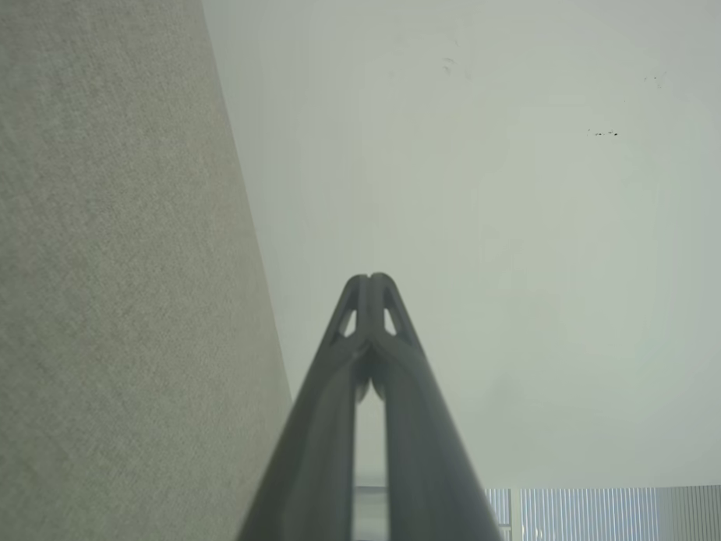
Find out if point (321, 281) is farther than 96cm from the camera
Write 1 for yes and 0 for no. 0
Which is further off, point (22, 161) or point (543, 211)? Point (543, 211).
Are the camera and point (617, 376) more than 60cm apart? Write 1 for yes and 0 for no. 1
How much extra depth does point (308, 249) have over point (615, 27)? Roughly 24.9cm.
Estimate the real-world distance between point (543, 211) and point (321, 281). Roughly 42.6cm.
